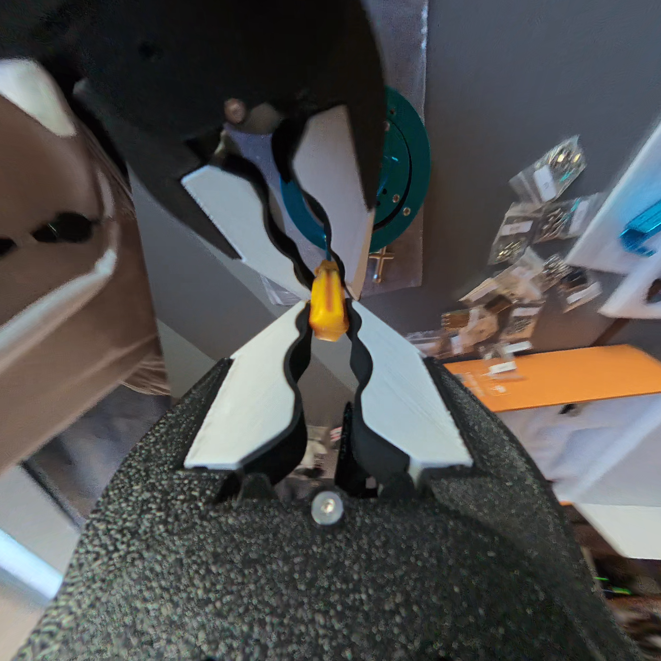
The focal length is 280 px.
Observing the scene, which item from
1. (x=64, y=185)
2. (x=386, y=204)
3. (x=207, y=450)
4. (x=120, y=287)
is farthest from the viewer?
(x=120, y=287)

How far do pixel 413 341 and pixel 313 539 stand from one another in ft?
1.097

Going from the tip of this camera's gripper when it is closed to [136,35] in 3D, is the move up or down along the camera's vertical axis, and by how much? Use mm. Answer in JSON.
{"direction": "up", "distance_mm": 64}

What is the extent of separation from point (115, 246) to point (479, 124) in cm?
38.6

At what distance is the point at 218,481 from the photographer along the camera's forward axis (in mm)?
60

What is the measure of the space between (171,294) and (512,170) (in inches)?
14.15

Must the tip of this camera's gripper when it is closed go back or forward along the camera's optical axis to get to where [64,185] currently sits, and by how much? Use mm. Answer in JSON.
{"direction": "forward", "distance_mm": 126}

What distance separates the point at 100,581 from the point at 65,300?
1.107 feet

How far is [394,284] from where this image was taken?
31.5 centimetres

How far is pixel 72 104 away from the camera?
293 mm

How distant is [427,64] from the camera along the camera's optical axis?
206 mm

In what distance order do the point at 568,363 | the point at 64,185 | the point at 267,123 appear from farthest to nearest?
the point at 568,363 → the point at 64,185 → the point at 267,123

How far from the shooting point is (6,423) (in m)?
0.272

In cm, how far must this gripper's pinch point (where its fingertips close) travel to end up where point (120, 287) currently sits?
32.2

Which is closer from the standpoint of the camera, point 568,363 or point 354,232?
point 354,232

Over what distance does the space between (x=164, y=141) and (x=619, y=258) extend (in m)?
0.436

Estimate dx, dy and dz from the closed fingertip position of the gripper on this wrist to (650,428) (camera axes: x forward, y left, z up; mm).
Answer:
(230, -442, -151)

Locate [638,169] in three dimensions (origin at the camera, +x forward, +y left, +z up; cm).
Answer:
(25.6, -28.4, 14.9)

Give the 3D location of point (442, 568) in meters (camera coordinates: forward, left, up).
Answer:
(0.044, -0.018, -0.038)

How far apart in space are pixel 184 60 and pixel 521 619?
0.142m

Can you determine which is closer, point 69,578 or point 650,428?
point 69,578

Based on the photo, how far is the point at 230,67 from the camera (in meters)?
0.081

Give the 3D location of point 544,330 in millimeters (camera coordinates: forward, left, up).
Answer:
(373, -287, 0)

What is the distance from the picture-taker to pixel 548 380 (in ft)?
1.153

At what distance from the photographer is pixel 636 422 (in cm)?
39.8

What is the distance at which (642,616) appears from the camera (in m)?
2.364

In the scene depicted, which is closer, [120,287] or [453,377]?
[453,377]
